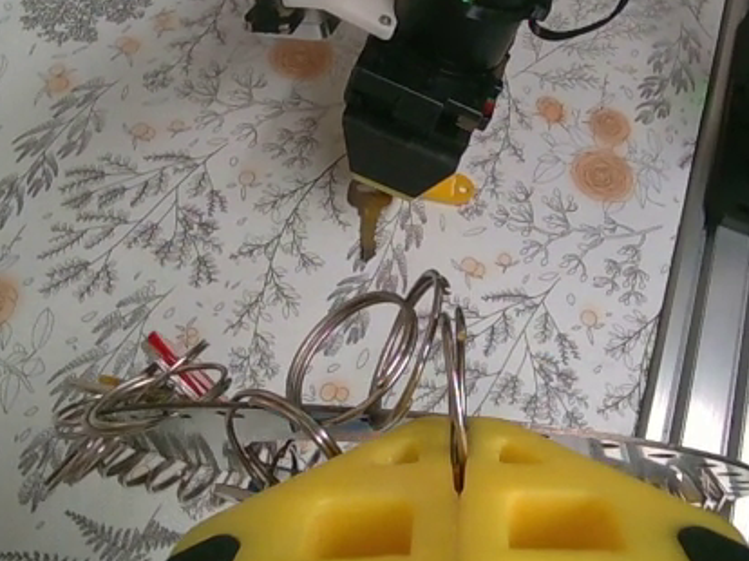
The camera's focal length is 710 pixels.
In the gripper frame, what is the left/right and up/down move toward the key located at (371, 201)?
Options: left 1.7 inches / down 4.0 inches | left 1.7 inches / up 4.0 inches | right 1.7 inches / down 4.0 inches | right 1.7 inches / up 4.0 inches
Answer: left 1.7 inches / down 4.0 inches
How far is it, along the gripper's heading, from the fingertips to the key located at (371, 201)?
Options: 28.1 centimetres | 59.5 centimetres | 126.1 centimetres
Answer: 28.1 centimetres
